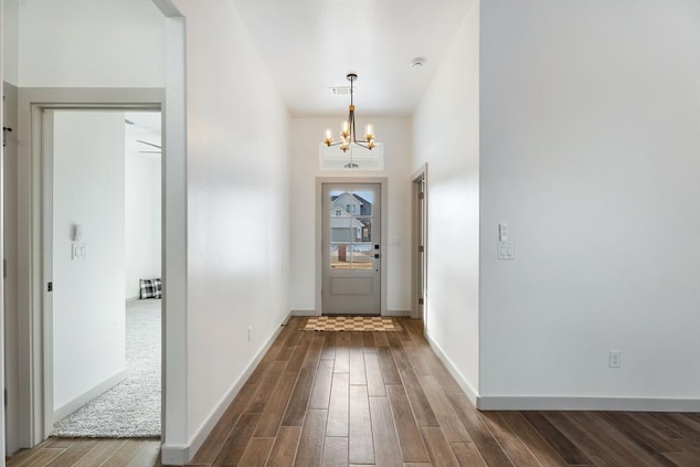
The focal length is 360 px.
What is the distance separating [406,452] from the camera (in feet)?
6.66

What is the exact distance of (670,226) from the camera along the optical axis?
2.54 m

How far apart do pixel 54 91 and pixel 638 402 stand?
4.32 metres

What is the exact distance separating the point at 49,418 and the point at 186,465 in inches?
41.3

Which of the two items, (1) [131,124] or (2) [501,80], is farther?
(1) [131,124]

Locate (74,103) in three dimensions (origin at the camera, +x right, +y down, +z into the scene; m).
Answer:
(-1.65, -0.78, 2.18)

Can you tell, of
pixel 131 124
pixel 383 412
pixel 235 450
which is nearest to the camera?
pixel 235 450

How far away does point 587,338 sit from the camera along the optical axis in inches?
100

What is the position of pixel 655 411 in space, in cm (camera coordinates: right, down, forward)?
(214, 124, 254)

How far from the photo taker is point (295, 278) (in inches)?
213

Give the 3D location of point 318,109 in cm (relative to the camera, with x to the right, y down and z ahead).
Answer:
(-44, -172, 504)

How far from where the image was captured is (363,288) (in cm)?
547

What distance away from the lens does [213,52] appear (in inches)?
92.4

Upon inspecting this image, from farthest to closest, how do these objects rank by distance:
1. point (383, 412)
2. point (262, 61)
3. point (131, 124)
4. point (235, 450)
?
point (131, 124), point (262, 61), point (383, 412), point (235, 450)

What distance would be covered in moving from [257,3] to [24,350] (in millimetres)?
2754

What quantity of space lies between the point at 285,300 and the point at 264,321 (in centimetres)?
123

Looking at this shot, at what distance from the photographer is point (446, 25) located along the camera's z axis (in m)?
2.97

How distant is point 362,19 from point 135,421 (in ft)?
10.9

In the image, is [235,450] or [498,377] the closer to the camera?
[235,450]

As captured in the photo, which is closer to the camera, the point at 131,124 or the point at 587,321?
the point at 587,321

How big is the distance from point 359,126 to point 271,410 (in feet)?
13.4

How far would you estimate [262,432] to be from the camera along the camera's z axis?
7.36ft

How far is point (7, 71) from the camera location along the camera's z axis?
214 cm
